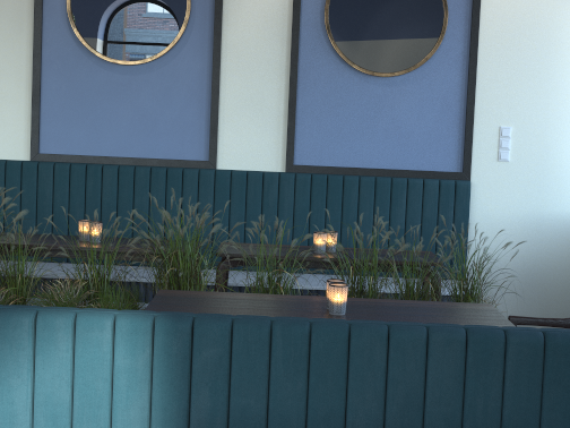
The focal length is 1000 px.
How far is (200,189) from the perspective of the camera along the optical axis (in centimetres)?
697

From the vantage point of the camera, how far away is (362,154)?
7018 millimetres

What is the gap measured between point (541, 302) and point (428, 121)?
4.98ft

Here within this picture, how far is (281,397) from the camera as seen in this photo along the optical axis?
282cm

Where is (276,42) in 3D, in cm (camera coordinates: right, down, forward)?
(-6, -119, 695)

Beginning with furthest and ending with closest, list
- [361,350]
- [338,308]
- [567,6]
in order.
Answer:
[567,6], [338,308], [361,350]

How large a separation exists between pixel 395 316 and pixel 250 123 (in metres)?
3.25

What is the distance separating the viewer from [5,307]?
2.85m

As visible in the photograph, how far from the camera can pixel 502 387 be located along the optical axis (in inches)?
111

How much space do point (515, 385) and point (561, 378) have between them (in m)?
0.13

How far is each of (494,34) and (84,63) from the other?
2.86 m

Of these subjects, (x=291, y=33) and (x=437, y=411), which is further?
(x=291, y=33)

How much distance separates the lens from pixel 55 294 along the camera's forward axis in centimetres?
492

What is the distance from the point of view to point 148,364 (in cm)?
282

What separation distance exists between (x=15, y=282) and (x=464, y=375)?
2789 mm

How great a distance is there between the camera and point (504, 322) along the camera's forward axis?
13.1 feet

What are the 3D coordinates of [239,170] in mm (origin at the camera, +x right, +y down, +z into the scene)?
(-319, -305, 6998)

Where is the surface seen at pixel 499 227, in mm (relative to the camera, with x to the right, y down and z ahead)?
(1512, 91, 7062)

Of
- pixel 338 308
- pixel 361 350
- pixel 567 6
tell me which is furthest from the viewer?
pixel 567 6

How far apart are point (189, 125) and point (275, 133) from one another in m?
0.60

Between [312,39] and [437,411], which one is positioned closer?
[437,411]

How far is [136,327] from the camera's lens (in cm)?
281
